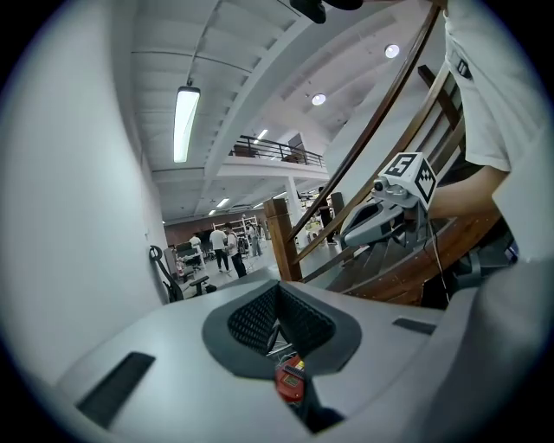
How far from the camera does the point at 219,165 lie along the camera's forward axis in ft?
7.46

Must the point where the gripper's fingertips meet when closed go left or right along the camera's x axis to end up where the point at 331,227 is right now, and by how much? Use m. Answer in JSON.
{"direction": "right", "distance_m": 0.343}

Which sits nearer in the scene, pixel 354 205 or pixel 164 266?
pixel 354 205

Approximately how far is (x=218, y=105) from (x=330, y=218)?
3.66 metres

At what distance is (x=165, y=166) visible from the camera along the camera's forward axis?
194.9 centimetres

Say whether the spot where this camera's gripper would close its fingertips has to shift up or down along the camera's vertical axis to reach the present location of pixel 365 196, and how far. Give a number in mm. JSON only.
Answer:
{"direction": "up", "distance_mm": 170}

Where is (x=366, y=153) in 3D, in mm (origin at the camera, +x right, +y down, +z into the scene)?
(1349, -971, 1605)

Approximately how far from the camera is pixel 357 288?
31.64 inches

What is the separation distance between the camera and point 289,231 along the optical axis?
3.862 ft

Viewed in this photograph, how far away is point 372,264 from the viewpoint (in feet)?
3.25

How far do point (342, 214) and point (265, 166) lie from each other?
3.17 metres

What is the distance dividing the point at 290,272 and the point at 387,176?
1.09 meters

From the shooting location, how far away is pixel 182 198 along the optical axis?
382.1cm

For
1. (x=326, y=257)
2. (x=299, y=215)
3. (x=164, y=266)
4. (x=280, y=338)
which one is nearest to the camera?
(x=280, y=338)

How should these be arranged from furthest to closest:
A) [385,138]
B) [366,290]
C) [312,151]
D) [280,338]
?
[312,151] → [385,138] → [280,338] → [366,290]

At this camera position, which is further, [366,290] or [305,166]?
[305,166]

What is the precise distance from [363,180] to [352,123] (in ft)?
3.06

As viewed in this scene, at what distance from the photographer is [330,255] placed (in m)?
2.92

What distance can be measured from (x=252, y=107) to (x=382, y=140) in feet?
5.79

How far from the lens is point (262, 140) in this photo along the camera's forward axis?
3771 millimetres

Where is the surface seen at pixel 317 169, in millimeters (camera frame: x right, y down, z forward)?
(1684, -2029, 5045)

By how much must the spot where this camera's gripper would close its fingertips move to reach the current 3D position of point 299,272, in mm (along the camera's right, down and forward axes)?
(208, 457, 1063)

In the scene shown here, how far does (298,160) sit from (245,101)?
13.876 ft

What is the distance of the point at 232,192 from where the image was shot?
178.08 inches

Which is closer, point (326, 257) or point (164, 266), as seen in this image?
point (164, 266)

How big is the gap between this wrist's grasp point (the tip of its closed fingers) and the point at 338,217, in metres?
0.74

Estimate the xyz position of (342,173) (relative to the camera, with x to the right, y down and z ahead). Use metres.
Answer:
(0.385, -0.263, 0.692)
